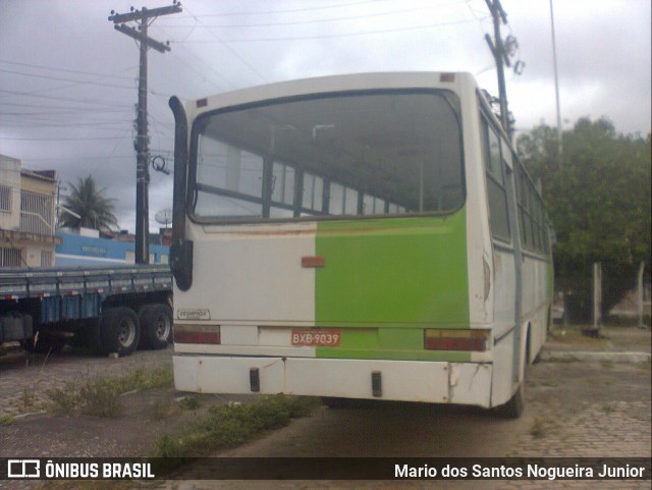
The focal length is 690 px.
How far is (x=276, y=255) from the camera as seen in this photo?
544cm

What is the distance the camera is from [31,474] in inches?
213

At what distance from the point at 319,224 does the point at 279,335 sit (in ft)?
3.04

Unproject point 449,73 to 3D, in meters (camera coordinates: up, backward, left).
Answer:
(1.27, -5.09, -0.92)

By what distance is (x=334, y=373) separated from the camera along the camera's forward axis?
5.16 metres

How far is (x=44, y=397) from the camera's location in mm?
7746

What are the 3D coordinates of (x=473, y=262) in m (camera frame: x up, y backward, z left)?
(-0.12, -4.89, -1.05)

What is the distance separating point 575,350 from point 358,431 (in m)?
8.36

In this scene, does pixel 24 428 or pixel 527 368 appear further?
pixel 527 368

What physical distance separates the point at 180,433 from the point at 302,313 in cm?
226

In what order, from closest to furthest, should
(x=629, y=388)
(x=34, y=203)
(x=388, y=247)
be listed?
1. (x=388, y=247)
2. (x=34, y=203)
3. (x=629, y=388)

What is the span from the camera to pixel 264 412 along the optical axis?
759 centimetres

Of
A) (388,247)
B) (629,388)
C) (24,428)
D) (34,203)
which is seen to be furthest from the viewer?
(629,388)

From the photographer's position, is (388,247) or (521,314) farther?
(521,314)

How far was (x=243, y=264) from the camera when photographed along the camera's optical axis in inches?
218

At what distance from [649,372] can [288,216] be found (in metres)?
8.72

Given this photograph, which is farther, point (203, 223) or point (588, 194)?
point (588, 194)

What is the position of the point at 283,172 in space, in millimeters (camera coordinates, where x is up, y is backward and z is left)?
(591, -5605, 346)

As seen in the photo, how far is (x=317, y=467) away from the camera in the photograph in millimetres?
5887

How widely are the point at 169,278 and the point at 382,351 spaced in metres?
10.1

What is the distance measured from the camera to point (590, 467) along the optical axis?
235 inches

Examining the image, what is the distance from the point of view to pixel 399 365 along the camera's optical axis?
4.99 meters

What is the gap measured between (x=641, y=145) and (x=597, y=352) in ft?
32.8
